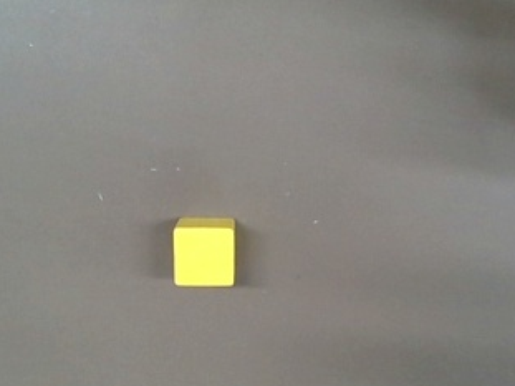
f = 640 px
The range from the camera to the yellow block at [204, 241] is 524 mm.
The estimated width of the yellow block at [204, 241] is 49 mm.
